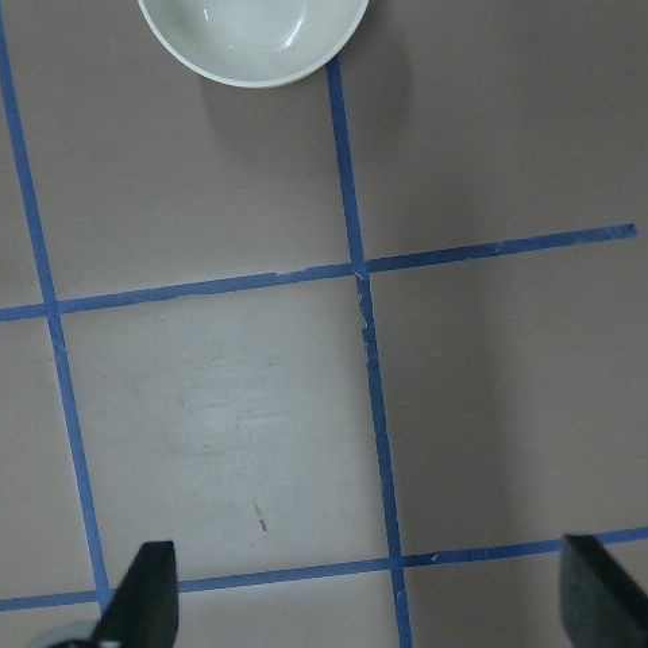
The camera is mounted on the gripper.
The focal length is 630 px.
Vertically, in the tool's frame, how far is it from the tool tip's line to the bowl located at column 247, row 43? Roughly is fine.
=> 23 cm up
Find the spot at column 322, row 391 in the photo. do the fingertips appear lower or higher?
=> lower
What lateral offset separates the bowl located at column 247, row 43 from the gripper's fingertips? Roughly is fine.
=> 6 cm to the left
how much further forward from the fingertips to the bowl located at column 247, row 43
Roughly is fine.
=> approx. 31 cm
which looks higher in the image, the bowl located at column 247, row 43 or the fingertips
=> the bowl located at column 247, row 43
